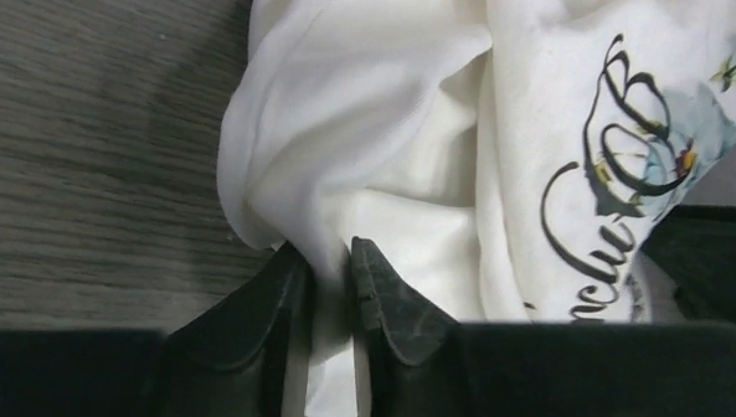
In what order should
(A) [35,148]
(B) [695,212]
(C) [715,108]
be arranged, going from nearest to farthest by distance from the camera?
(A) [35,148] < (C) [715,108] < (B) [695,212]

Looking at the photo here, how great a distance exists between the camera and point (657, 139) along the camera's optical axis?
0.647 feet

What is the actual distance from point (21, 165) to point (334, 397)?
0.117m

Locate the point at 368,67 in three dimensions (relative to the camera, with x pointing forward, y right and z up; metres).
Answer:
(0.149, 0.000, 0.040)

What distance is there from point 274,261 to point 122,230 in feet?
0.177

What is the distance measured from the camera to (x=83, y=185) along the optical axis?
13.4 cm

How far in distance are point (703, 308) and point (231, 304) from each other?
216 mm

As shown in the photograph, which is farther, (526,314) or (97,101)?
(526,314)

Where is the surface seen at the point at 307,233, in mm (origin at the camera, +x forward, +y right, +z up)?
(130, -15, -6)

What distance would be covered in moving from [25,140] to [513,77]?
13.9 centimetres

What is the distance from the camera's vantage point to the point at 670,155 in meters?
0.200

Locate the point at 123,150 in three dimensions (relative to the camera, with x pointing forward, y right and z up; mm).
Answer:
(138, -65, 15)

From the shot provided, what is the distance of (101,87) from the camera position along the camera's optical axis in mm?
130

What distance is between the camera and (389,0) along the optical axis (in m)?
0.160

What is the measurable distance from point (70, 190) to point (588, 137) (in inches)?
6.35

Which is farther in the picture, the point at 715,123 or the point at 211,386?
the point at 715,123

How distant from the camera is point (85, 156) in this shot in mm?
132

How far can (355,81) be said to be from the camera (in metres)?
0.148

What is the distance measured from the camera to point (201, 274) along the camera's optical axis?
16.2 centimetres

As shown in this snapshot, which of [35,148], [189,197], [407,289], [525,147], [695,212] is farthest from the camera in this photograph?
[695,212]

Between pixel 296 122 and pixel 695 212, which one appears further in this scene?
pixel 695 212

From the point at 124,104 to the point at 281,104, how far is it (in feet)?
0.133

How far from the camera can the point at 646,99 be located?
19.4cm
